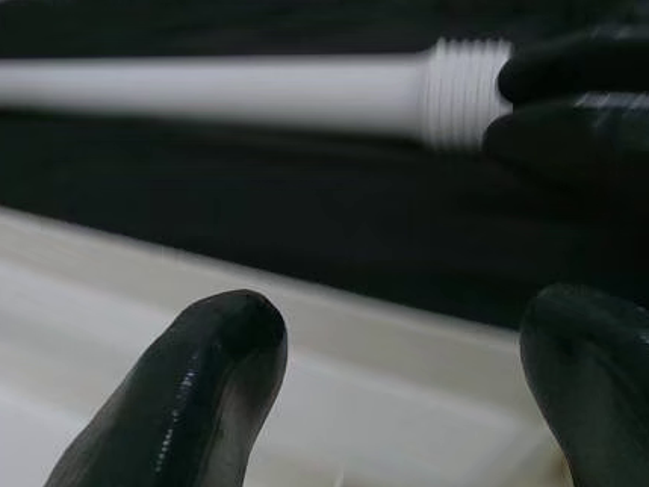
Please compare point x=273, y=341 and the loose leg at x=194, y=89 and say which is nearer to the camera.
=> point x=273, y=341
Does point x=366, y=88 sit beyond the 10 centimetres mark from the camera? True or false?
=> True
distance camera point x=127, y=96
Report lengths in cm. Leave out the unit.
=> 32.9
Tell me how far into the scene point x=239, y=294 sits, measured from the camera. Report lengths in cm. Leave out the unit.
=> 9.6
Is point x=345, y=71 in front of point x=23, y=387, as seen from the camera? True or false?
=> False
